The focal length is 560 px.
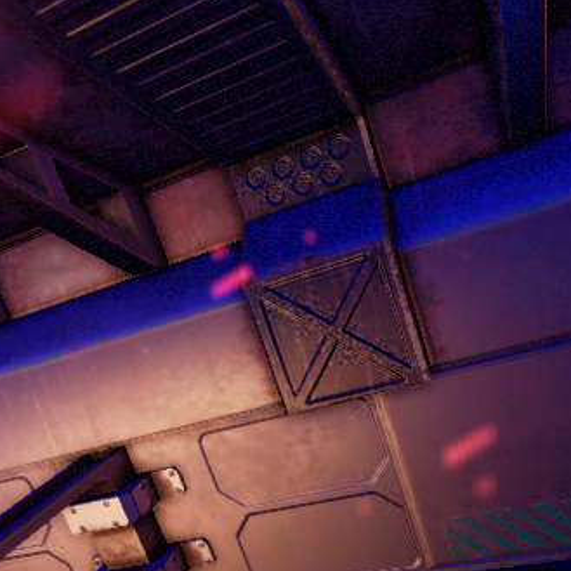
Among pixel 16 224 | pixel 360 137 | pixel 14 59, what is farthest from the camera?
pixel 16 224

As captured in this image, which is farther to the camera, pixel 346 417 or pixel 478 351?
pixel 346 417

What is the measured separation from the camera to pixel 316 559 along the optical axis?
1696 mm

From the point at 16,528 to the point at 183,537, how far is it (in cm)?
60

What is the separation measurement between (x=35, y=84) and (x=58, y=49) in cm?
26

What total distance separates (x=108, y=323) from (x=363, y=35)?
111 centimetres

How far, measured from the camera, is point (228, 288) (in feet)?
5.41

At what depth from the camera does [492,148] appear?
149 centimetres

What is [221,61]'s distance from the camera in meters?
1.18

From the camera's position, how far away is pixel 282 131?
4.90 ft

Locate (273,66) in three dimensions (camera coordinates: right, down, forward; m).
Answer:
(-0.02, -0.45, 1.23)

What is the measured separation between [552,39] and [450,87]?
0.87 ft

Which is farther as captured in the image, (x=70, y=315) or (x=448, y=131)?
(x=70, y=315)

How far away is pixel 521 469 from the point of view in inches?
57.0

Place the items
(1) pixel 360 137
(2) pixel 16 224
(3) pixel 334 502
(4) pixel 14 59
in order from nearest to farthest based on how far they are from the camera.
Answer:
(4) pixel 14 59
(1) pixel 360 137
(3) pixel 334 502
(2) pixel 16 224

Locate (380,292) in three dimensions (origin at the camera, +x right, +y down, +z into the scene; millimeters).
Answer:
(245, 23, 1382)

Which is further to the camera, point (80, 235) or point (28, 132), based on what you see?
point (80, 235)

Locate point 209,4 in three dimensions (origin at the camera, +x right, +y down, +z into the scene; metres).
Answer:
(-0.12, -0.47, 1.03)

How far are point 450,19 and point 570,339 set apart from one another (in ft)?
2.69

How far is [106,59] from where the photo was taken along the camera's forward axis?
112 centimetres

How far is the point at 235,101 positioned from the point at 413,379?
786mm

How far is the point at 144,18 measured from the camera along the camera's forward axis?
3.40ft

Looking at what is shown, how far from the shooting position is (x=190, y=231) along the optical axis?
1.80 meters
